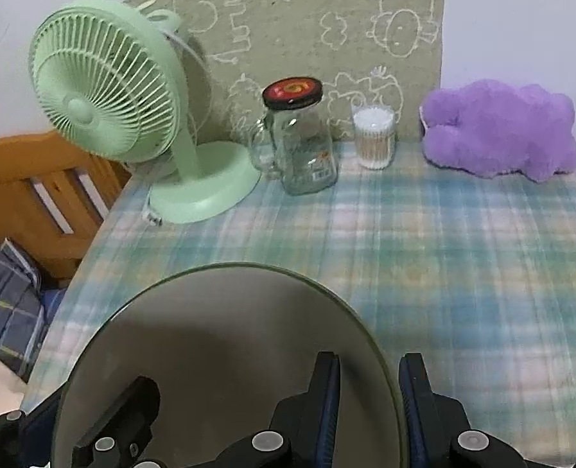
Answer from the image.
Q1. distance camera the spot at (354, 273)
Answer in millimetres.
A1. 418

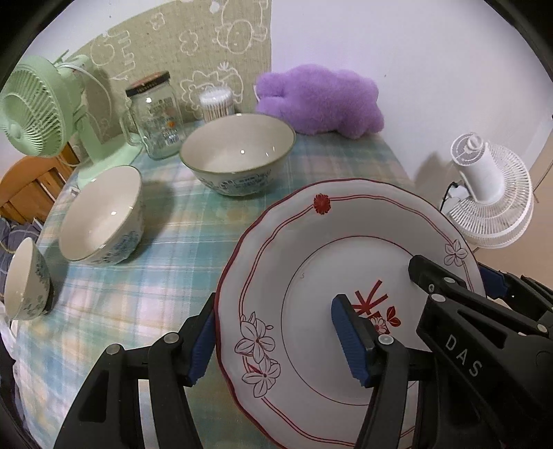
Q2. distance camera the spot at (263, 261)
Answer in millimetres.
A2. 117

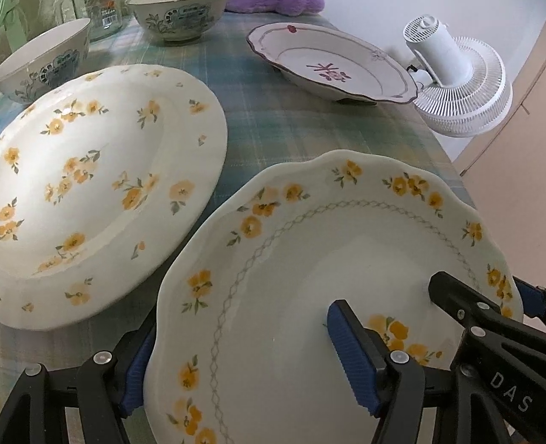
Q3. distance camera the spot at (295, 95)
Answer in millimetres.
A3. 215

